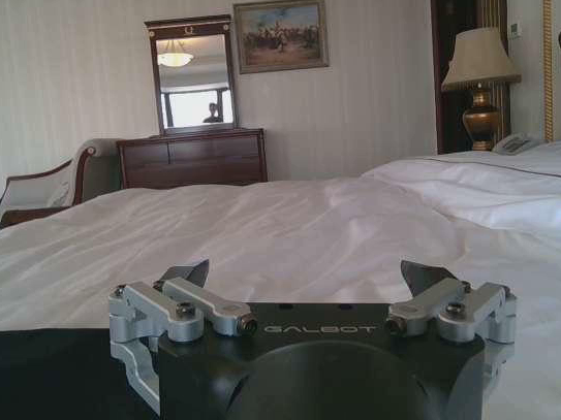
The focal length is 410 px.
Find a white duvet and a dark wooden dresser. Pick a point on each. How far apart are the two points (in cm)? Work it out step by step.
White duvet: at (475, 214), depth ≈ 80.7 cm
Dark wooden dresser: at (212, 157), depth ≈ 320.5 cm
Difference in the image plane ≈ 99.2 cm
Depth difference = 320.5 − 80.7 = 239.8 cm
Total distance = √(difference in the image plane² + depth difference²) = √(99.2² + 239.8²) = 259.5 cm
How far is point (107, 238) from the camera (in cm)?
86.3
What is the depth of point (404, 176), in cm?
132.9
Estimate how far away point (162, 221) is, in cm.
98.7
